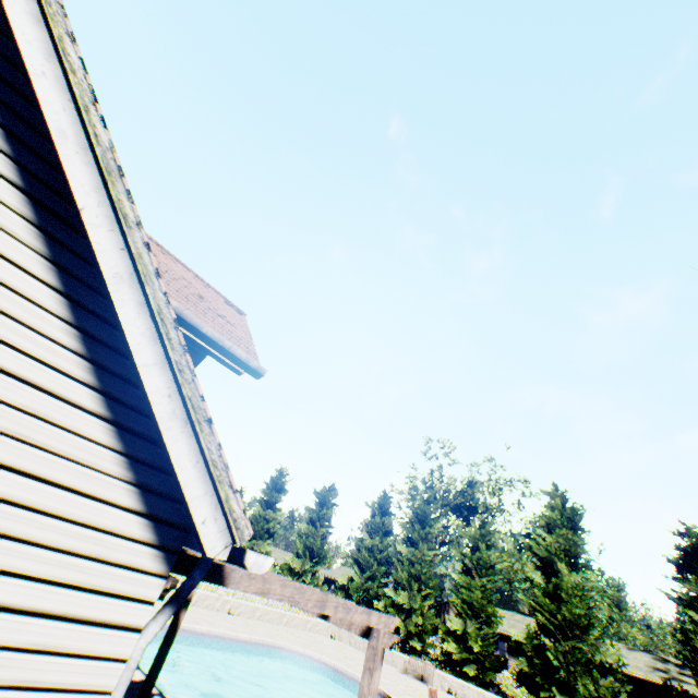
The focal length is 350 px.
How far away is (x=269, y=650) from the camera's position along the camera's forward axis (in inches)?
725

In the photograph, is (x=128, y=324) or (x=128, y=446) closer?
(x=128, y=324)

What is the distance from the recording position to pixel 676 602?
1995 centimetres

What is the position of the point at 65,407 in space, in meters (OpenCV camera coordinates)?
(-1.98, 0.41, 2.44)

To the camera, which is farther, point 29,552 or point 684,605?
point 684,605

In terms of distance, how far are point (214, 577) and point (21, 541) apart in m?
1.52

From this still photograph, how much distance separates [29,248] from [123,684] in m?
3.11

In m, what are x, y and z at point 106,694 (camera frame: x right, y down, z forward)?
(-1.61, 2.28, 2.31)

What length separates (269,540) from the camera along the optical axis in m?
40.9

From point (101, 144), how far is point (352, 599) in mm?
35848

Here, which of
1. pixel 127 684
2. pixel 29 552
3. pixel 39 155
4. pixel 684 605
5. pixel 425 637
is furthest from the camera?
pixel 425 637

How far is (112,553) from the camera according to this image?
2475 millimetres

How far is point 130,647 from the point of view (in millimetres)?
2445

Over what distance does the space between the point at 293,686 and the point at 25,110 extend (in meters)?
25.0

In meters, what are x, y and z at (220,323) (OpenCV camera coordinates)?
(-1.85, -0.37, 5.04)

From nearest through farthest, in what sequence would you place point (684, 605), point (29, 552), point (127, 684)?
point (29, 552), point (127, 684), point (684, 605)

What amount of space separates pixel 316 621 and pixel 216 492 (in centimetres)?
3093

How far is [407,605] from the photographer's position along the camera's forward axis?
26.4 metres

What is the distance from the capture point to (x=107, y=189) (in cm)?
250

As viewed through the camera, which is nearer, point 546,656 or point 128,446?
point 128,446

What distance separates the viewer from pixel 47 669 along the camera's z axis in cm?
213

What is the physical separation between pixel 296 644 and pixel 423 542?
42.9 feet

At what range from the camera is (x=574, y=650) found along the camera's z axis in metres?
19.7
